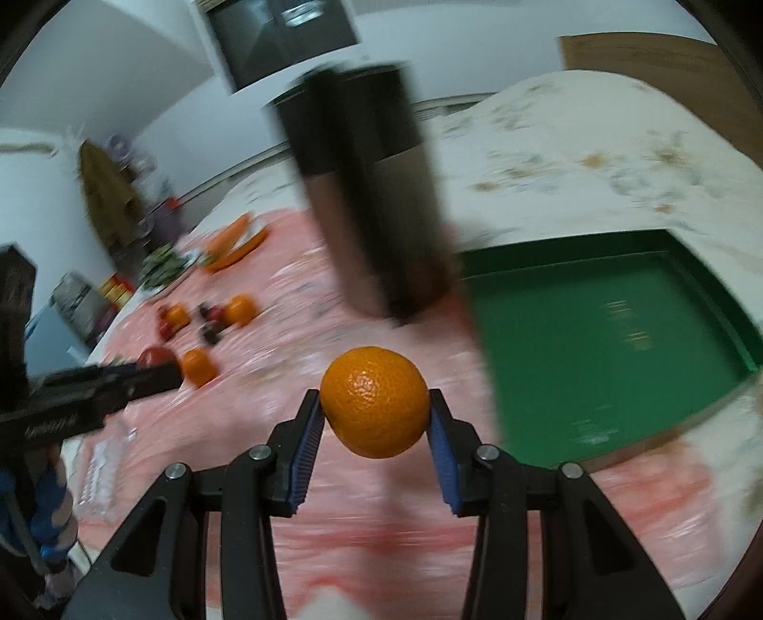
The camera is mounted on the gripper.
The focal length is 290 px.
**To guide a person at the camera from the orange at (375,395) to the carrot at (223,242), do I say go right or left? Return JSON.**
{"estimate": "left"}

**For a person facing the camera, which one is on their left, the orange at (375,395) or the carrot? Return JSON.**
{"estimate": "the orange"}

**A scan reads the image's pixels row by row starting from the top. Which does it reach first, the carrot or the orange at (375,395)? Return JSON.**
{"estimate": "the carrot"}

**To make 'the carrot is ___ the camera than the orange at (375,395)' true, which would you put in the blank, closer to or farther from? Return JSON.**
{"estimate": "farther from"}

